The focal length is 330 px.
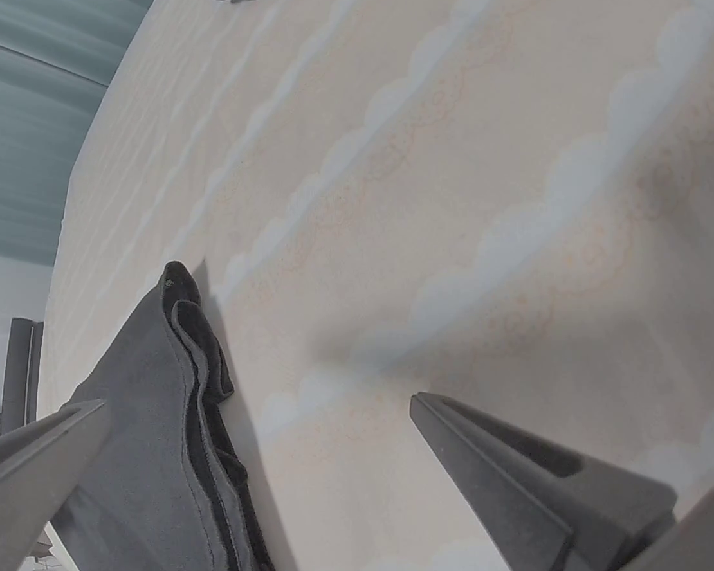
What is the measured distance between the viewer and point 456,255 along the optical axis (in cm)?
11.0

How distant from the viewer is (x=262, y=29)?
0.200 m

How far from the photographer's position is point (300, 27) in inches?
6.80

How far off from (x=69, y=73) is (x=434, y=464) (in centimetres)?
176.9

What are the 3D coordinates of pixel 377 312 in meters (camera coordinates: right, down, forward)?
(0.008, 0.010, 0.125)

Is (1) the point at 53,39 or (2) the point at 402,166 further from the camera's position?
(1) the point at 53,39

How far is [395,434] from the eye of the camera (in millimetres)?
113

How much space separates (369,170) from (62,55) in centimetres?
165.8

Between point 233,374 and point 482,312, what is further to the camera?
point 233,374

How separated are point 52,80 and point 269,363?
172.4cm

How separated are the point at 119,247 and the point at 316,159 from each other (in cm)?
31.6

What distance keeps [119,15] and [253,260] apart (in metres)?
1.518

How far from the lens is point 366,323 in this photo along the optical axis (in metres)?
0.127

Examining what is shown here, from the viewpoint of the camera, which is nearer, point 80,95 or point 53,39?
point 53,39

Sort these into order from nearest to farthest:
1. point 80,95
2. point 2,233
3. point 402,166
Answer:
point 402,166 → point 80,95 → point 2,233

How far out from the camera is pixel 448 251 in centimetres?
11.2

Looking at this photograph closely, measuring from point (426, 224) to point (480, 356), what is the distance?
4.6 cm

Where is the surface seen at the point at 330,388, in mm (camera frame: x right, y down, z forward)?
(-9, 41, 132)

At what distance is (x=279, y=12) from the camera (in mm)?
190

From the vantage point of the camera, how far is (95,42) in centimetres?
86.8

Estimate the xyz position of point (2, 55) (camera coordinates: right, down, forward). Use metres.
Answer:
(-1.412, -0.952, 0.646)

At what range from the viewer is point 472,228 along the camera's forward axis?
108mm

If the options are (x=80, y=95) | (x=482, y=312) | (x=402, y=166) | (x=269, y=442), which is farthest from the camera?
(x=80, y=95)
